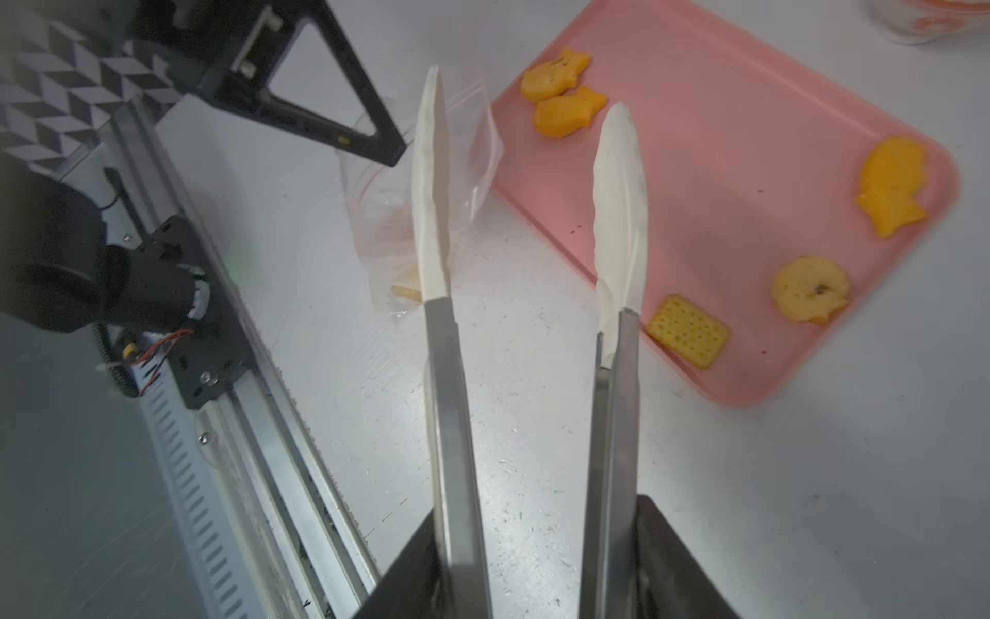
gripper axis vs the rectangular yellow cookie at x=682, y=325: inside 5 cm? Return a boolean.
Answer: False
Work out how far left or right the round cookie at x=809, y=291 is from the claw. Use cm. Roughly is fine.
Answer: Right by 18 cm
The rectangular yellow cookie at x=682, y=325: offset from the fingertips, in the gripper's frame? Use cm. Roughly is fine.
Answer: Right by 11 cm, then down by 2 cm, then forward by 15 cm
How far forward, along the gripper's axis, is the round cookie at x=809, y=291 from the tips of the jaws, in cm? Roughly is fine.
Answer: 15 cm
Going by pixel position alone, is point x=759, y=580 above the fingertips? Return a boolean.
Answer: False
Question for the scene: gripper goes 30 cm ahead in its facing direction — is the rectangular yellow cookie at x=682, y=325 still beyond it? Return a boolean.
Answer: False
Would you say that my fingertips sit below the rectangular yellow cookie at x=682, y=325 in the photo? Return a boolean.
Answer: True
